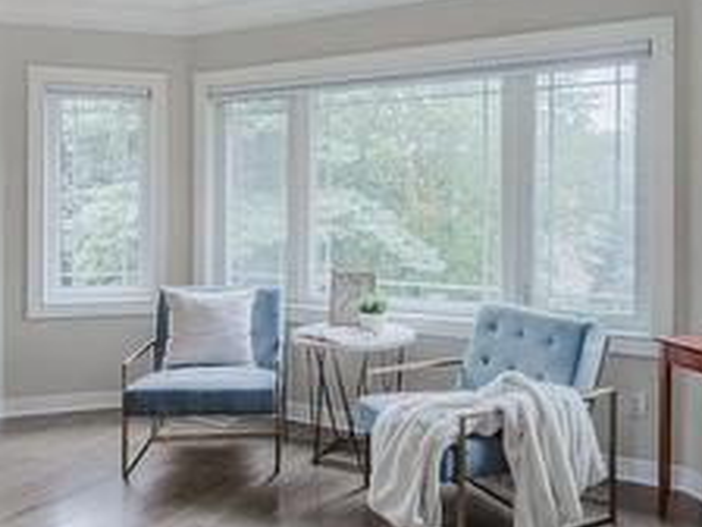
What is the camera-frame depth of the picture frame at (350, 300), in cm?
368.4
